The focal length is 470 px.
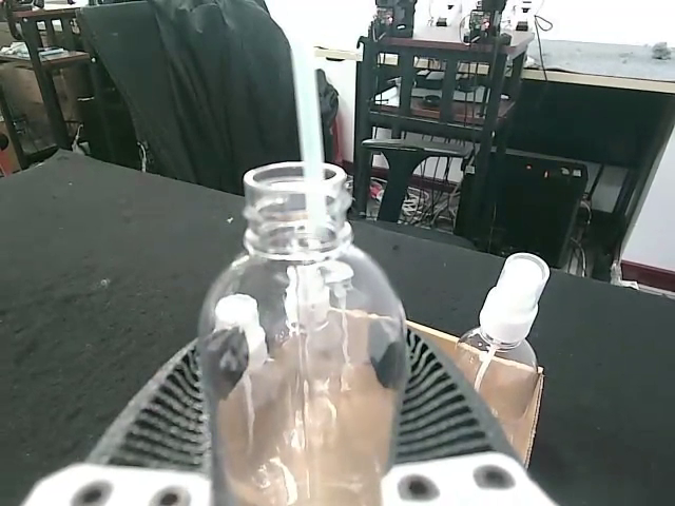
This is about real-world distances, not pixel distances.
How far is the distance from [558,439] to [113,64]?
706 millimetres

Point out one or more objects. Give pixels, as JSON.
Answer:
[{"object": "cardboard box", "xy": [533, 395]}, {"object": "clear bottle", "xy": [301, 211]}, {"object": "thin dip tube", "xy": [307, 95]}]

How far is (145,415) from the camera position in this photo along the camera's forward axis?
3.50 inches

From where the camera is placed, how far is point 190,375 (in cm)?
10.1

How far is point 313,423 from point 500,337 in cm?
16.0

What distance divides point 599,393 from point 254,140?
783 millimetres

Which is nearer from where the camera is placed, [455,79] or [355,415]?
[355,415]

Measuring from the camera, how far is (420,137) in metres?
1.240

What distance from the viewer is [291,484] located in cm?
10.2

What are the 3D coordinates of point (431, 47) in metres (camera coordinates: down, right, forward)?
(-0.493, 0.207, 1.144)

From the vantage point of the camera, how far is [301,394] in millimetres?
98

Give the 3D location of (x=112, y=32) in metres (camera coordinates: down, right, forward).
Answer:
(-0.305, -0.321, 0.657)

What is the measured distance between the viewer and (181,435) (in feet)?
0.290

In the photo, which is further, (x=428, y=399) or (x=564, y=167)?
(x=564, y=167)

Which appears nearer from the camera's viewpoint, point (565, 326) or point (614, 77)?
point (565, 326)

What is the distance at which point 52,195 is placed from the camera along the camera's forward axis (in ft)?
1.766

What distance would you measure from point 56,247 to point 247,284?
1.438ft

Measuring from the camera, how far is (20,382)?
1.061ft
